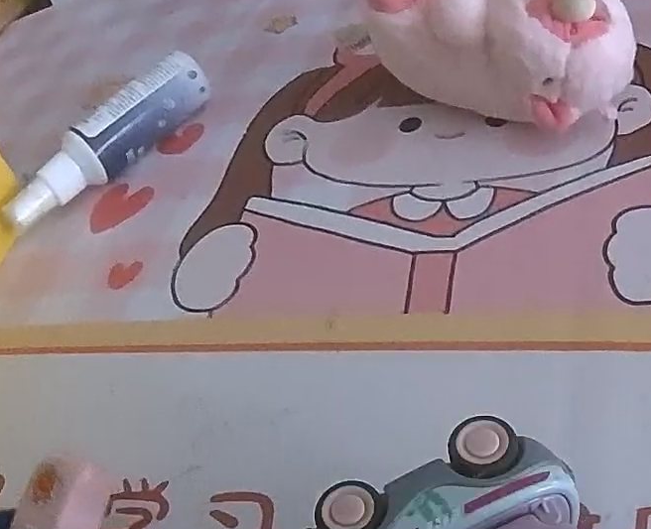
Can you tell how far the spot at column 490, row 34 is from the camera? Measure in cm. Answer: 25.8cm.
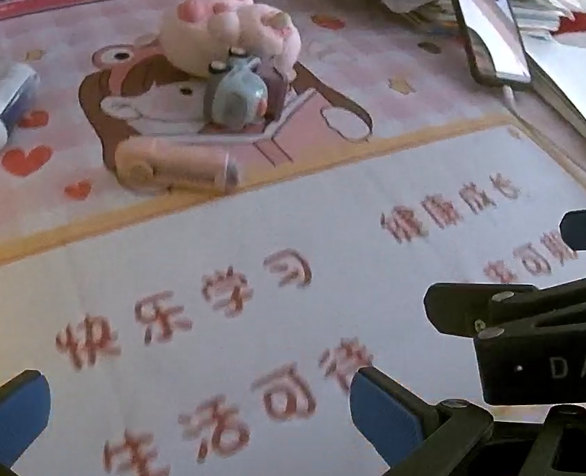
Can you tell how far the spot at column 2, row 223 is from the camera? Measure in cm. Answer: 26.7cm.
